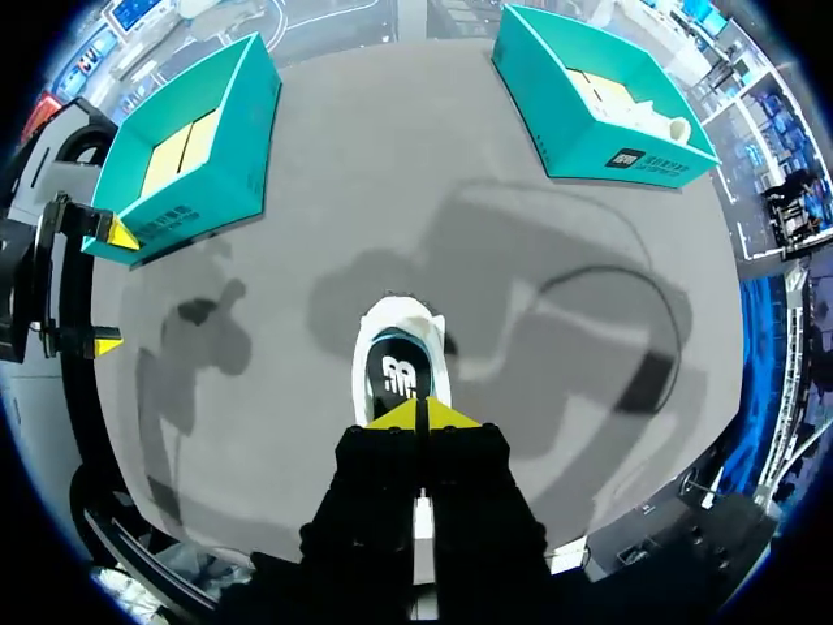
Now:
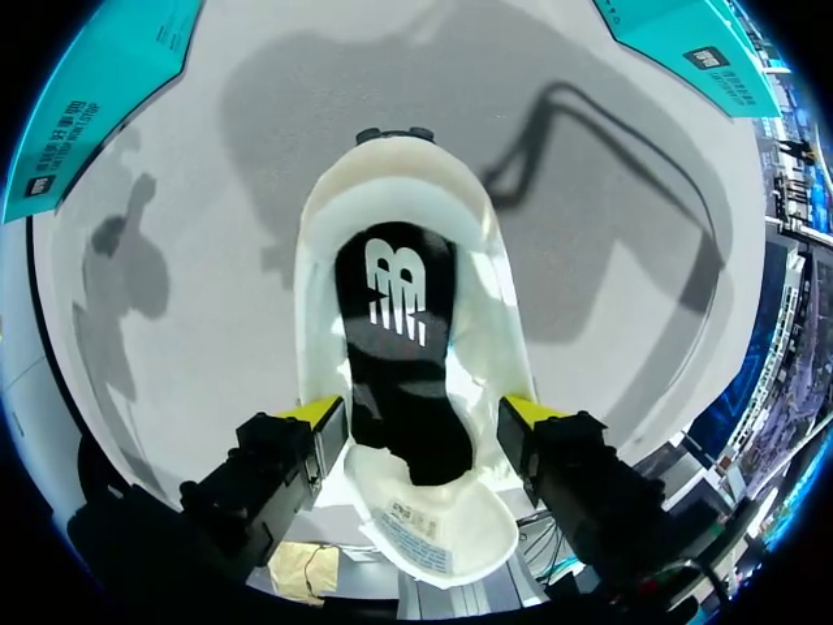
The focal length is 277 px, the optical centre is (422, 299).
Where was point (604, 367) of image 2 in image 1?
[552, 421]
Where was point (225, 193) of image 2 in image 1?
[297, 304]
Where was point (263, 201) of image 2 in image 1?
[321, 313]
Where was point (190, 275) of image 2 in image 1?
[267, 349]
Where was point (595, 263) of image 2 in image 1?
[527, 347]
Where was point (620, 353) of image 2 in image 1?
[564, 409]
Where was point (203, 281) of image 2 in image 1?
[276, 355]
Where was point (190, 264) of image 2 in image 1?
[268, 343]
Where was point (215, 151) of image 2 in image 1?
[289, 276]
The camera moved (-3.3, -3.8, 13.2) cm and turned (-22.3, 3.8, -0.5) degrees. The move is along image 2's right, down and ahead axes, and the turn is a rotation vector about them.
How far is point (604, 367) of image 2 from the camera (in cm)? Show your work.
Match in image 1: (552, 421)
Lens distortion: too large to triangulate
Estimated depth ≈ 22.3 cm
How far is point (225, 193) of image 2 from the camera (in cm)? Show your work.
Match in image 1: (297, 304)
Lens distortion: too large to triangulate
Estimated depth ≈ 14.8 cm
